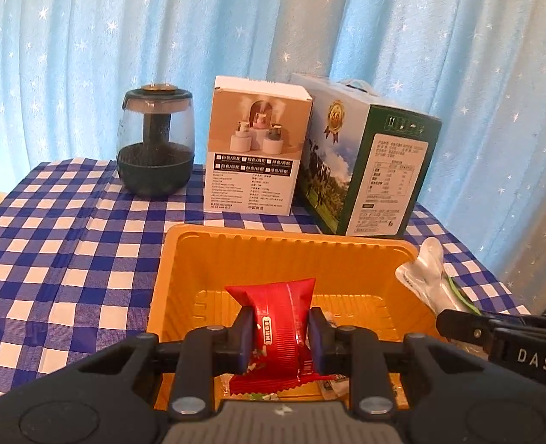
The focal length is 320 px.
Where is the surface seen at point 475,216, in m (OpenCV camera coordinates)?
(0.578, -0.022, 0.788)

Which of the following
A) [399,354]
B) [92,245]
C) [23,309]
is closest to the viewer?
[399,354]

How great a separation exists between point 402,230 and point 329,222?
0.12 metres

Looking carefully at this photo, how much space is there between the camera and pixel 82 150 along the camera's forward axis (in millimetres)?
763

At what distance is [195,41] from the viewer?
62.8 centimetres

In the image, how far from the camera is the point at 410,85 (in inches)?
24.37

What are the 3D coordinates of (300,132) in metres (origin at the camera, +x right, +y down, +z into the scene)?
(0.038, -0.123, 0.428)

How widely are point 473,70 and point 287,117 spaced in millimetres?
542

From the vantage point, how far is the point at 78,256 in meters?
0.33

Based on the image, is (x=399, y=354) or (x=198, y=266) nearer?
(x=399, y=354)

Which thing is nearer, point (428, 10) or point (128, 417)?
point (128, 417)

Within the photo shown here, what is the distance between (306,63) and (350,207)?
1.100ft

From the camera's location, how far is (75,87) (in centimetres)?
67.3

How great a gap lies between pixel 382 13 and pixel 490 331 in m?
0.68

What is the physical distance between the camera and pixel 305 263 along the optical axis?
33.4cm

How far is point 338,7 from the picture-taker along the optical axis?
52.5cm

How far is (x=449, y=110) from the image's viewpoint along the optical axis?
66.3cm
